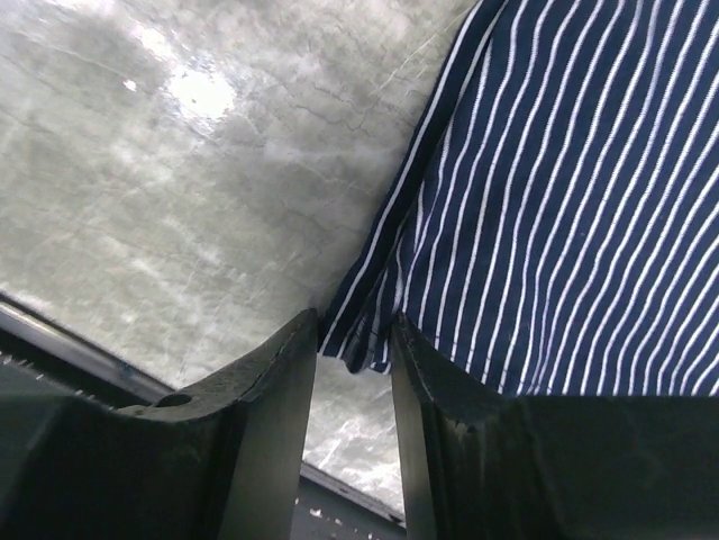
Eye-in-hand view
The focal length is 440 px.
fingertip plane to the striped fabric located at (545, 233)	1.8 centimeters
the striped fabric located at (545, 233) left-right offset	Right by 6.2 centimeters
